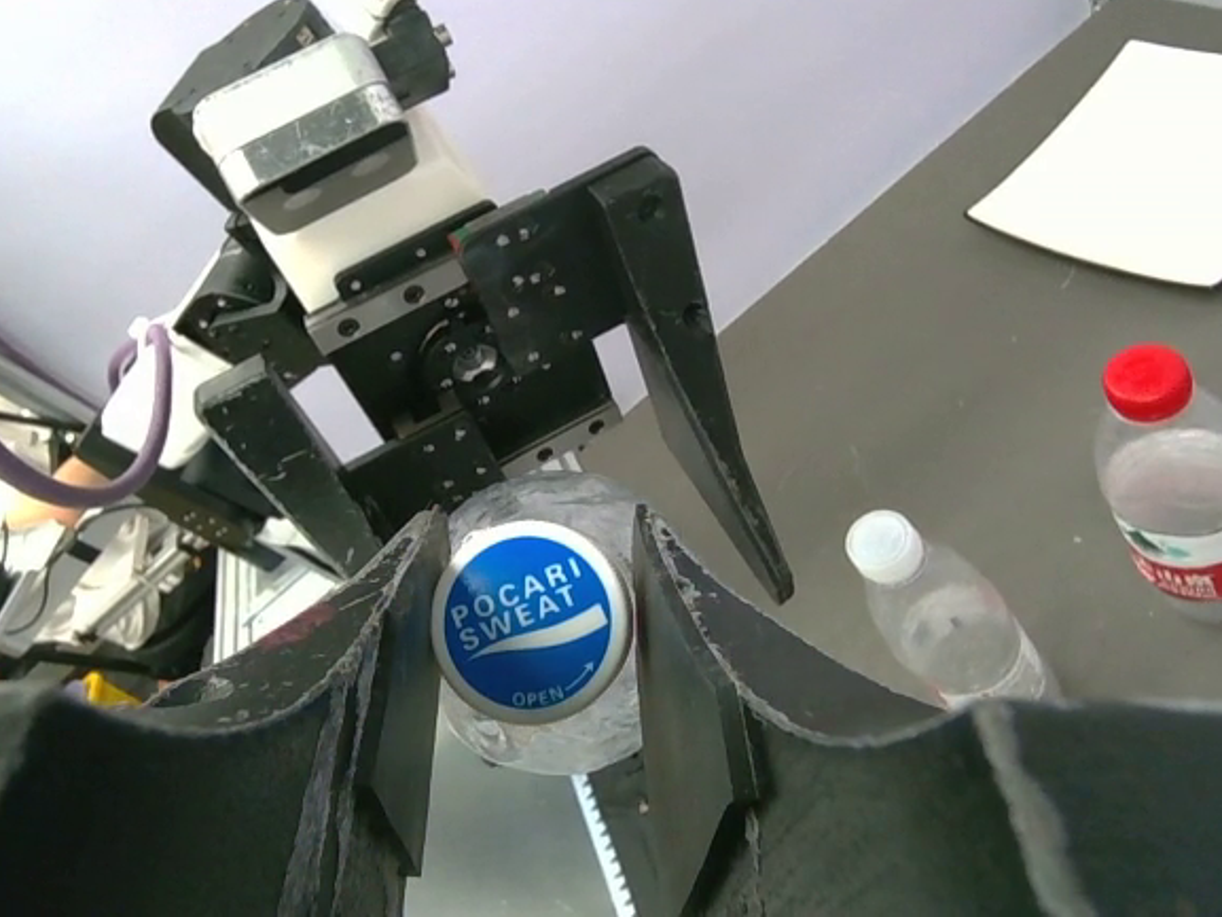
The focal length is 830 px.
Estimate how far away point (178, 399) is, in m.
0.429
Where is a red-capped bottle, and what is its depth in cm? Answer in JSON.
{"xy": [1170, 462], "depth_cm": 37.4}
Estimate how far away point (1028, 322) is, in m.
0.659
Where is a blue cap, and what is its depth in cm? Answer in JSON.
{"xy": [530, 634], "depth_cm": 11.2}
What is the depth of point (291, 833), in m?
0.056
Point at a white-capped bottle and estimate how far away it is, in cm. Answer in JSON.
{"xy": [937, 619], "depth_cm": 40.6}
